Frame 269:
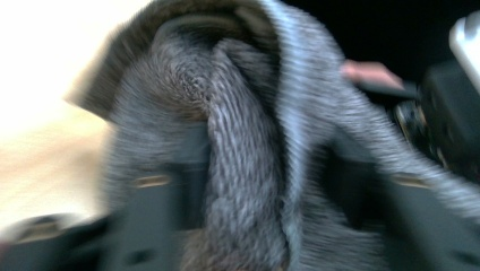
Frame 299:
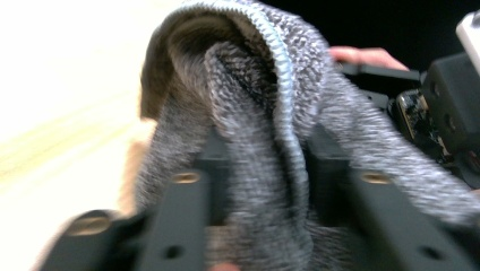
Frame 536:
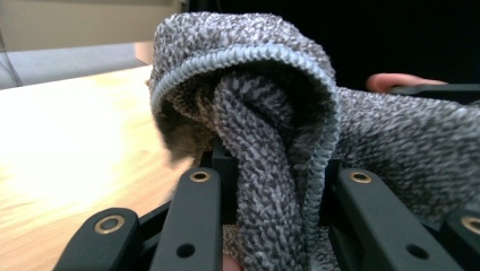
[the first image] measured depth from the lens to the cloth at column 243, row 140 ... 8 cm
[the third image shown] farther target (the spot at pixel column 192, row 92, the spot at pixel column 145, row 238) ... the spot at pixel column 192, row 92
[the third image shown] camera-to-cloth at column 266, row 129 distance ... 8 cm
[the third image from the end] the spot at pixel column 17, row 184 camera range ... 16 cm
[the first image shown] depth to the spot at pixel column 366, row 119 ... 9 cm
